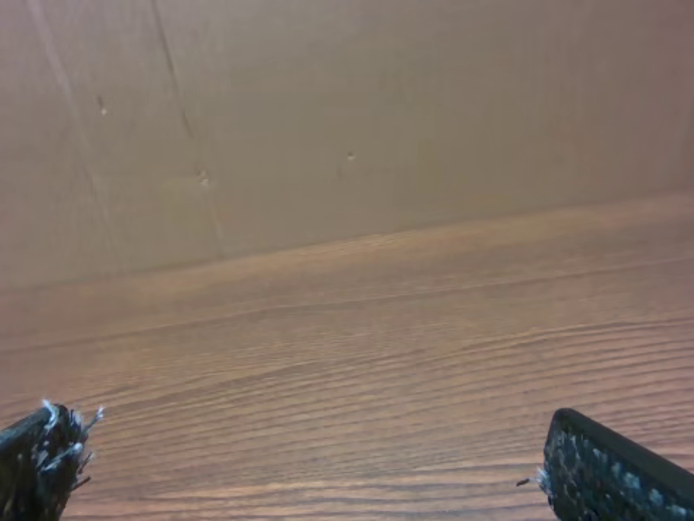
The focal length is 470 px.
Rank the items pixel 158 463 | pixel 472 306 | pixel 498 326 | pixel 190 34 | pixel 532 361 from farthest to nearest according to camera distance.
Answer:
pixel 190 34 > pixel 472 306 > pixel 498 326 > pixel 532 361 > pixel 158 463

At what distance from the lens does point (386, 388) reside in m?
0.371

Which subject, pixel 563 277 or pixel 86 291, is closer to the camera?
pixel 563 277

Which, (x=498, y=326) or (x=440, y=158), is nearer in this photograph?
(x=498, y=326)

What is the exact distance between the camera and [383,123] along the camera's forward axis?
0.584 m

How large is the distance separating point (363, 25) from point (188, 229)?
342mm

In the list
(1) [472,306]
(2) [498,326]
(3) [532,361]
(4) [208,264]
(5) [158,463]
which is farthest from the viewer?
(4) [208,264]

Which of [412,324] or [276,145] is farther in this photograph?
[276,145]

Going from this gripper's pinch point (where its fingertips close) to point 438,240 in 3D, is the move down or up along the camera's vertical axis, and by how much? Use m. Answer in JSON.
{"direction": "up", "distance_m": 0.059}

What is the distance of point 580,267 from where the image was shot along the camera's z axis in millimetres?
491

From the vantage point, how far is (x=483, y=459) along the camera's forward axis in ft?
0.987

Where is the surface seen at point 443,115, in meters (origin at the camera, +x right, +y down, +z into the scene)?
(0.117, -0.179, 0.582)

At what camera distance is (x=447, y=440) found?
12.48 inches

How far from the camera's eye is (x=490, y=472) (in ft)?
0.957

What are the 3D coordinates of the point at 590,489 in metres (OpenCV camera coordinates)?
(0.042, 0.039, 0.083)

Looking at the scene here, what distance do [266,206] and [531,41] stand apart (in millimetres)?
375

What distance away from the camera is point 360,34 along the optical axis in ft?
1.772

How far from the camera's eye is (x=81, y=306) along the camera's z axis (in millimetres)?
586

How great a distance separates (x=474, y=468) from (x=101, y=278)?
57.2 centimetres

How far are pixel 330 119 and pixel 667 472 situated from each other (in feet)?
1.816

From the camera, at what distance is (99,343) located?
49.4 centimetres

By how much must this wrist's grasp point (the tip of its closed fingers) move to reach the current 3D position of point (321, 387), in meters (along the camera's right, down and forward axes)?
(-0.015, 0.069, 0.288)

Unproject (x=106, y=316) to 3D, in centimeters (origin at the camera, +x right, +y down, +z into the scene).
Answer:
(-29.2, 6.7, 55.1)

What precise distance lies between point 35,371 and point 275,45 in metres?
0.442

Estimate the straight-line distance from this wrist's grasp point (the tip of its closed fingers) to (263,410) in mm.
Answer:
292

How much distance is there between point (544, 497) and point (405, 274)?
29.0cm

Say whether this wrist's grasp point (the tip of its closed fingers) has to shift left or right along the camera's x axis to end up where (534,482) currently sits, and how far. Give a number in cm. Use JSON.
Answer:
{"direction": "right", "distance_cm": 11.6}
